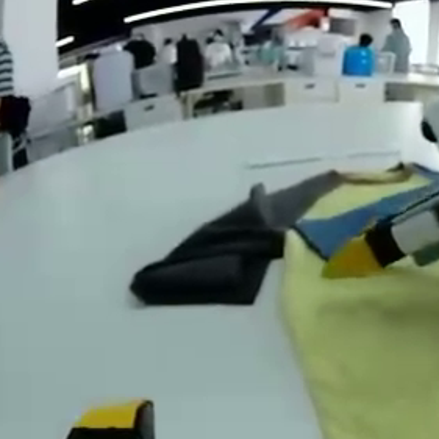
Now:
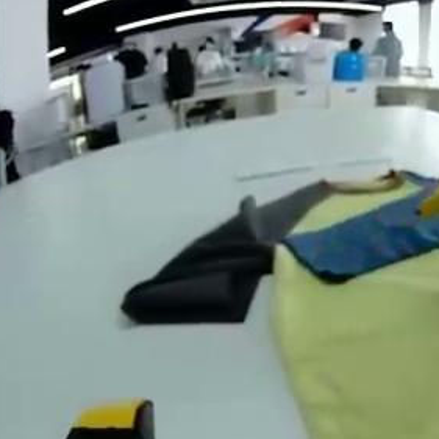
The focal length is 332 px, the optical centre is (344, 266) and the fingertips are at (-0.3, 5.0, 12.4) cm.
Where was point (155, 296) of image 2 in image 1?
[165, 277]
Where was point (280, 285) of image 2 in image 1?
[290, 269]
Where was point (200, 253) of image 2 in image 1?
[211, 236]
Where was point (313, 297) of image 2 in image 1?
[322, 282]
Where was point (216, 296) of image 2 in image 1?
[226, 277]
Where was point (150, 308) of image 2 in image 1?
[160, 289]
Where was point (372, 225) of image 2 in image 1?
[382, 215]
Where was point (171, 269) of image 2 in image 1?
[181, 251]
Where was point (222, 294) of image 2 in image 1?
[232, 276]
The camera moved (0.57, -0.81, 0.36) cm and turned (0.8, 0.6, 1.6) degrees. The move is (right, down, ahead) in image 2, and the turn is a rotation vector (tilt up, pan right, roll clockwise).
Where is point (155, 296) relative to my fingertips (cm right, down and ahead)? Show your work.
In image 1: (165, 277)
Lens distortion: too large to triangulate
Depth by eye: about 25.2 cm
Right of the camera: about -16.3 cm
Down from the camera: about 2.6 cm
Offset = (right, down, depth) - fingertips = (-16.3, 2.6, 25.2) - (-0.3, 5.0, 12.4) = (-16.0, -2.4, 12.8) cm
If I closed now, would that point be between the fingertips? no
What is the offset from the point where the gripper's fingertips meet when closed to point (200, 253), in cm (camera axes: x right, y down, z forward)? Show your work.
In image 1: (211, 236)
Lens distortion: too large to triangulate
Depth by eye: about 31.0 cm
Right of the camera: about -14.4 cm
Down from the camera: about -1.2 cm
Offset = (right, down, depth) - fingertips = (-14.4, -1.2, 31.0) - (-0.3, 5.0, 12.4) = (-14.1, -6.2, 18.6) cm
If I closed now, would that point be between the fingertips? no
